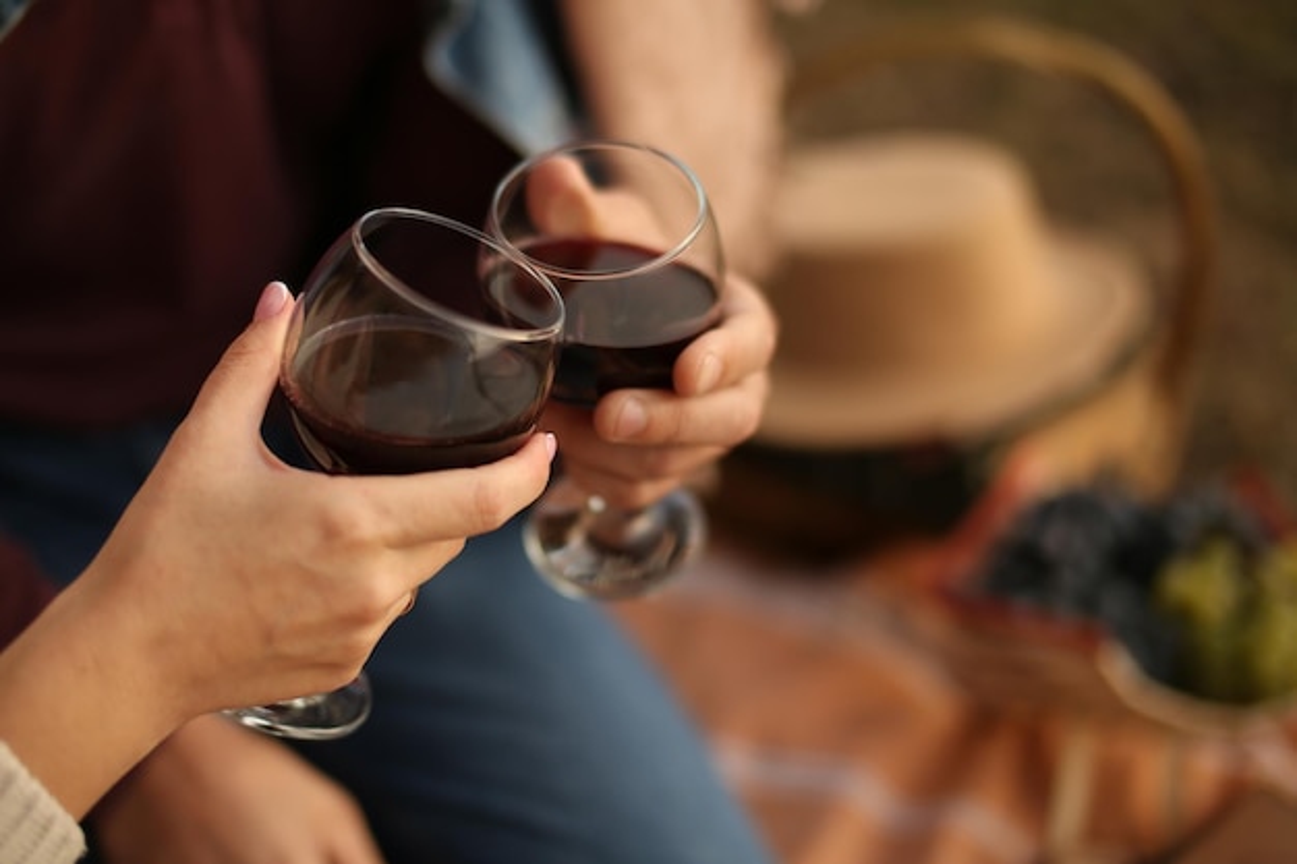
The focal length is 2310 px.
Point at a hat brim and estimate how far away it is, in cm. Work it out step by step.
Position in the image: (976, 388)
Edge pixels: (757, 438), (1150, 305)
Size in the image = √((1150 - 757)² + (438 - 305)²) = 415 px
Physical size ≈ 25.6 cm
Depth = focal length · physical size / size in the image = 2310 · 25.6 / 415 = 142.5 cm
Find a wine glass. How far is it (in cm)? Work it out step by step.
Position in the image: (409, 378)
Edge pixels: (289, 734), (458, 224)
Size in the image = √((458 - 289)² + (734 - 224)²) = 537 px
Physical size ≈ 18.8 cm
Depth = focal length · physical size / size in the image = 2310 · 18.8 / 537 = 80.9 cm
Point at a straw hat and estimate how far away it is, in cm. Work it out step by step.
Position in the image: (933, 295)
Edge pixels: (771, 286), (1148, 307)
Size in the image = √((1148 - 771)² + (307 - 286)²) = 378 px
Physical size ≈ 23.4 cm
Depth = focal length · physical size / size in the image = 2310 · 23.4 / 378 = 143.0 cm
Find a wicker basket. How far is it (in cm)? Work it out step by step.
Position in the image: (1053, 427)
Edge pixels: (920, 531), (1107, 46)
Size in the image = √((1107 - 920)² + (531 - 46)²) = 520 px
Physical size ≈ 31.8 cm
Depth = focal length · physical size / size in the image = 2310 · 31.8 / 520 = 141.3 cm
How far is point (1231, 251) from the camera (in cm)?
175.8
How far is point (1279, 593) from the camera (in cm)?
122.4
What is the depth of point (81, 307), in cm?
102.0
